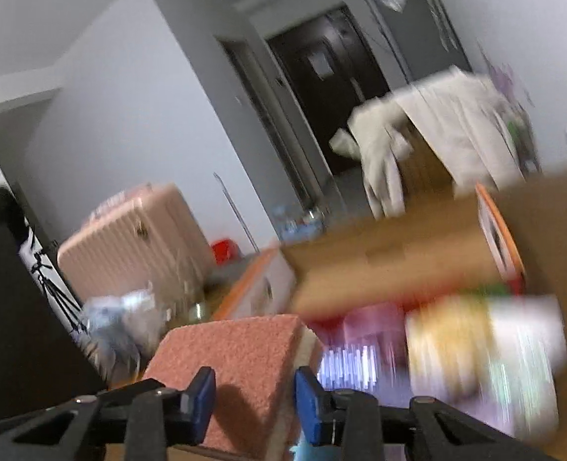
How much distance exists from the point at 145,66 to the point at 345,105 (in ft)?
8.754

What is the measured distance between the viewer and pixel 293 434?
132 mm

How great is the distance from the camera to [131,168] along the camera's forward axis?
316.7 cm

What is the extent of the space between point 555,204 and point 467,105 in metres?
0.644

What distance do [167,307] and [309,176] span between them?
380.0 centimetres

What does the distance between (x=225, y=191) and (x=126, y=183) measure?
40.41 inches

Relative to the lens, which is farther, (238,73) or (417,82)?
(238,73)

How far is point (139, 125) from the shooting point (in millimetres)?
2974

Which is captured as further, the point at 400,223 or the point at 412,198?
the point at 412,198

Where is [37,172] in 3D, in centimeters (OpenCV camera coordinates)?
(-277.1, -77.4, 351.5)

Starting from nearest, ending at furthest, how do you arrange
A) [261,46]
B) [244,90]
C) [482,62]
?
[482,62] → [244,90] → [261,46]

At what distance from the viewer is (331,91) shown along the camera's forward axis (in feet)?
14.922

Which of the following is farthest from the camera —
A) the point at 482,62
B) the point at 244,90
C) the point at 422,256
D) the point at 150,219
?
the point at 244,90

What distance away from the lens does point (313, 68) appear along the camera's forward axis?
14.729 ft

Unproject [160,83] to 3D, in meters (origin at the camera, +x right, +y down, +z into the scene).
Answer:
(-0.977, -1.252, 2.774)

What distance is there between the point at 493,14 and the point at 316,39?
324.3 cm

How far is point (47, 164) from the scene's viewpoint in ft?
11.261

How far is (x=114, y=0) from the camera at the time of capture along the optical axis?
2526mm

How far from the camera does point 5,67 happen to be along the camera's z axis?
2.347 meters

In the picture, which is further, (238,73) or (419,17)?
(238,73)

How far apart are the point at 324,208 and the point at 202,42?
205.4 centimetres

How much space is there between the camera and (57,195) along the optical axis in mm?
3553

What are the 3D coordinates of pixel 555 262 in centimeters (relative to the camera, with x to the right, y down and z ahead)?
(31.3, 2.2, 33.7)
